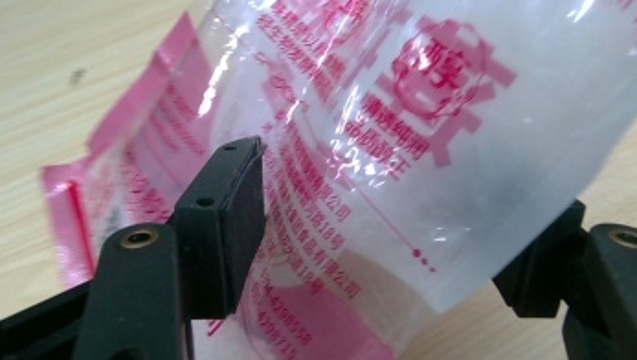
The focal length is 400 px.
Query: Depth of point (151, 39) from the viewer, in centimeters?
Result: 25.5 centimeters.
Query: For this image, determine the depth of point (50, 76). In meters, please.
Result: 0.251 meters.
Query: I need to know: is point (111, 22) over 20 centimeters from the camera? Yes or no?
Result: Yes.
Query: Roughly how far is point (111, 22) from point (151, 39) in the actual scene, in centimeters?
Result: 4.4 centimeters.
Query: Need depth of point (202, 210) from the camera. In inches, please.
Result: 2.8 inches.
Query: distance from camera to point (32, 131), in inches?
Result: 8.8 inches.
